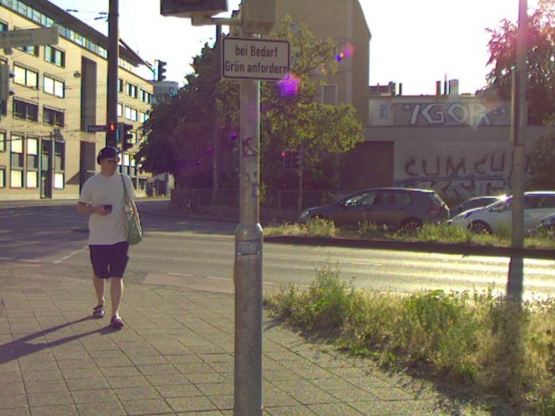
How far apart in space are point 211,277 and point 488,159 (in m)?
35.3

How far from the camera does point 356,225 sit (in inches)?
731

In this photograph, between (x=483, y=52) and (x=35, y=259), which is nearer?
(x=35, y=259)

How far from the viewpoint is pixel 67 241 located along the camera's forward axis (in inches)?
627

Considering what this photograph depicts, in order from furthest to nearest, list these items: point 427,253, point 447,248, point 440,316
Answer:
point 447,248, point 427,253, point 440,316

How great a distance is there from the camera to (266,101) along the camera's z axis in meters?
35.1

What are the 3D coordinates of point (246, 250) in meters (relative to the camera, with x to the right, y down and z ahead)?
(-0.64, 0.82, 14.78)

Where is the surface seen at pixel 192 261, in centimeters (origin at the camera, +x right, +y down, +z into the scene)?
(-154, 92, 1311)

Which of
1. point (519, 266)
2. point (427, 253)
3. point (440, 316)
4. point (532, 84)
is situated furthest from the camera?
point (532, 84)

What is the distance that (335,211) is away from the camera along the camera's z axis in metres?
21.3

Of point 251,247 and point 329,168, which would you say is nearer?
point 251,247

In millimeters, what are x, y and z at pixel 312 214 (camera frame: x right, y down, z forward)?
(832, 142, 18840)

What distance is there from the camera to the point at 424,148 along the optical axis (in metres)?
44.2

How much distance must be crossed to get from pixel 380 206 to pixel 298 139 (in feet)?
49.3

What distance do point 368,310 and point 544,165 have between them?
29.5m

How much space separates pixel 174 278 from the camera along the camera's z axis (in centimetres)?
1086

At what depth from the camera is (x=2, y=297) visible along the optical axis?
849 centimetres

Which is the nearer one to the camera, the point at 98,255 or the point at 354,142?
the point at 98,255

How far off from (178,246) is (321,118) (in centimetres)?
2178

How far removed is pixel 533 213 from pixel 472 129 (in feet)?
71.3

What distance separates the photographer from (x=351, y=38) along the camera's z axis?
71.8 meters

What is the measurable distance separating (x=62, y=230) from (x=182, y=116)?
25.6 meters

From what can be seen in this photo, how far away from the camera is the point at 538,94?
71465mm
